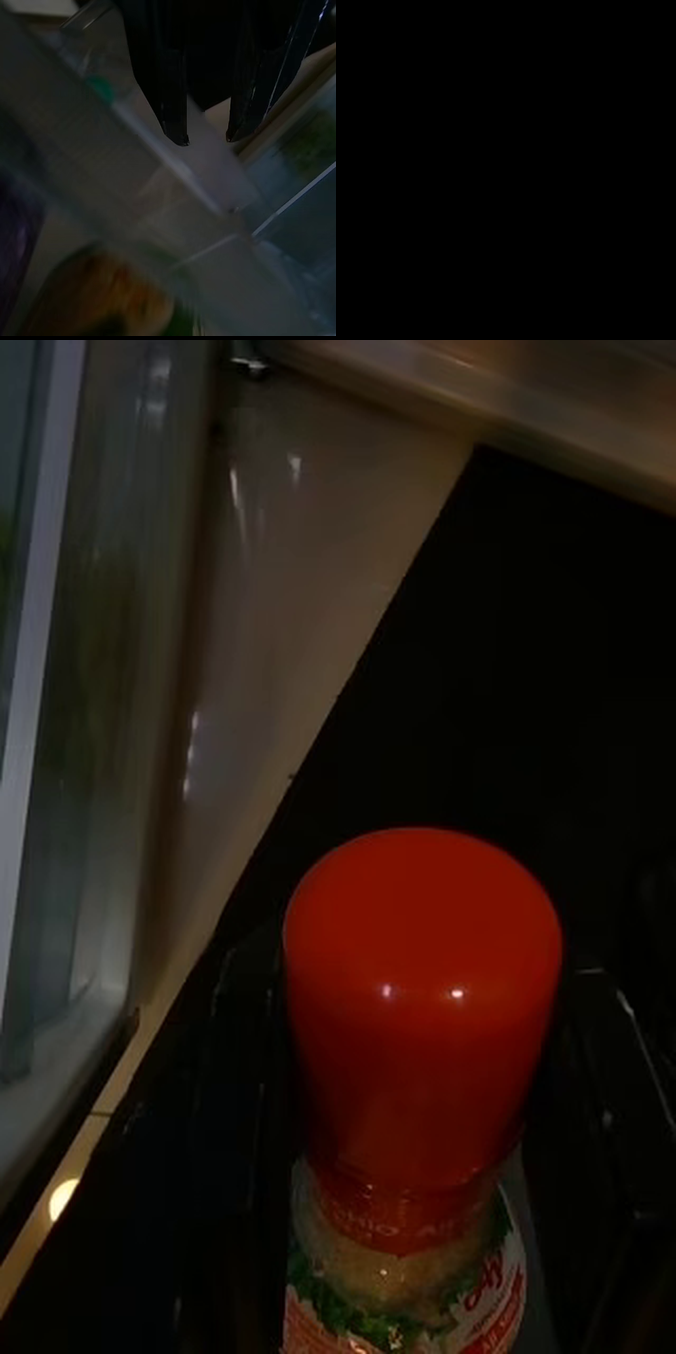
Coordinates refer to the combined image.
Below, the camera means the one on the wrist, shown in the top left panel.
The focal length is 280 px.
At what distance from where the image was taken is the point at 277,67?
0.229 feet

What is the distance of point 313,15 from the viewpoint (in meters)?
0.063

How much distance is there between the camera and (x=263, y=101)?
79 millimetres

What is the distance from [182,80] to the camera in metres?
0.079

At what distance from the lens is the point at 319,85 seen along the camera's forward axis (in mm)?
683

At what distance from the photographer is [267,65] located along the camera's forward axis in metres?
0.069

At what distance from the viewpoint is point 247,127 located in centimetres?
9.1
